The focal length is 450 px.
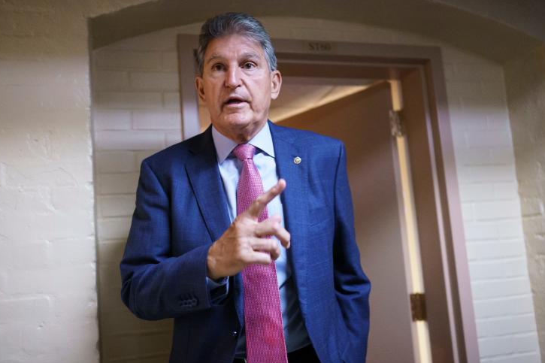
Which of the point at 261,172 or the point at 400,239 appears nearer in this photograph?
the point at 261,172

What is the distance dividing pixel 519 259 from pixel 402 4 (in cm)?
138

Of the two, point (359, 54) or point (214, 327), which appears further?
point (359, 54)

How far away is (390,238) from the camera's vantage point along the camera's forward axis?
2450mm

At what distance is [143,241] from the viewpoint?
133 centimetres

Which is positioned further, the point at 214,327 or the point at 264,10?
the point at 264,10

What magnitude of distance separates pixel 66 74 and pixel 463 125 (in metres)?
1.87

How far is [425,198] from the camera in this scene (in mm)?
2347

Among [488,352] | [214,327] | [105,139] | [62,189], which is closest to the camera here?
[214,327]

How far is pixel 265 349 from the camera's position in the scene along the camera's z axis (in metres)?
1.24

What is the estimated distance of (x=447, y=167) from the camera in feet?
7.43

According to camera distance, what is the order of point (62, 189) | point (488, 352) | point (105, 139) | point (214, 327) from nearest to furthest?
point (214, 327)
point (62, 189)
point (105, 139)
point (488, 352)

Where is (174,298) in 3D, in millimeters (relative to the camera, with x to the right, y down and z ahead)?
(-261, 311, 1158)

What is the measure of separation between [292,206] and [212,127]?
390 mm

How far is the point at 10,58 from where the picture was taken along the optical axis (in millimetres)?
1556

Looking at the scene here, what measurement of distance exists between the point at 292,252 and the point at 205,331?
0.35 metres

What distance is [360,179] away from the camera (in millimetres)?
2650

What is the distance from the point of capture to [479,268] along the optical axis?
226 centimetres

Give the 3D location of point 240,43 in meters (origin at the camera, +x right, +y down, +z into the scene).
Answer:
(-0.10, -0.44, 1.44)

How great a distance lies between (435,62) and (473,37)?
0.21m

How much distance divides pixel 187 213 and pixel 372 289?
1.54 m

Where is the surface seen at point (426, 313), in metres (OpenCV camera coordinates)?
(0.79, 0.68, 2.34)

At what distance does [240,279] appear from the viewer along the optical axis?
129cm
